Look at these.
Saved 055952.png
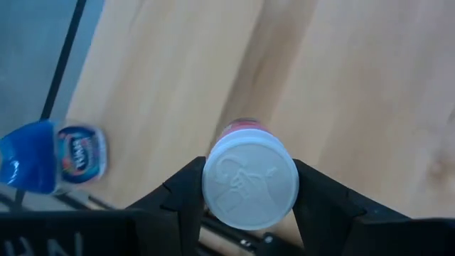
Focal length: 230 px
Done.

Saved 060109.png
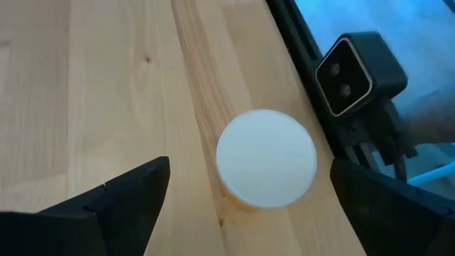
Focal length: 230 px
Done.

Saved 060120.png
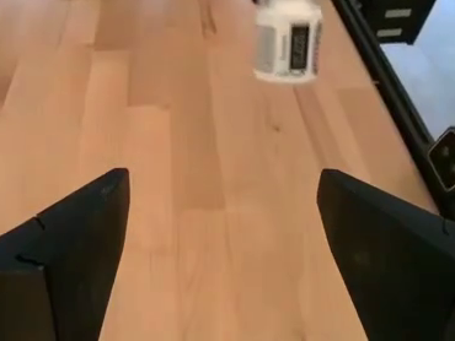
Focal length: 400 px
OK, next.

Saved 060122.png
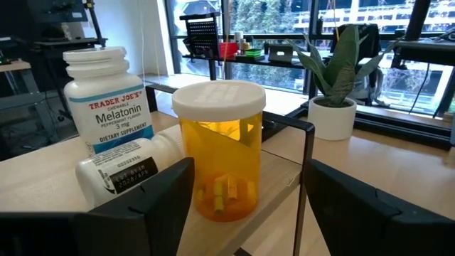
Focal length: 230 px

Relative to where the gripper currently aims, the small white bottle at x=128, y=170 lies six centimetres to the left and one centimetre down.
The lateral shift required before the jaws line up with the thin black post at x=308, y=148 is four centimetres to the right.
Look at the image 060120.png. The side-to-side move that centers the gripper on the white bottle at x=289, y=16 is five centimetres to the right.
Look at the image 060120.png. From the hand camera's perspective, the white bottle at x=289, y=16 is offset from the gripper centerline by four centimetres up.
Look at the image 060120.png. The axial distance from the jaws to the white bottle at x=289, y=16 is thirteen centimetres.
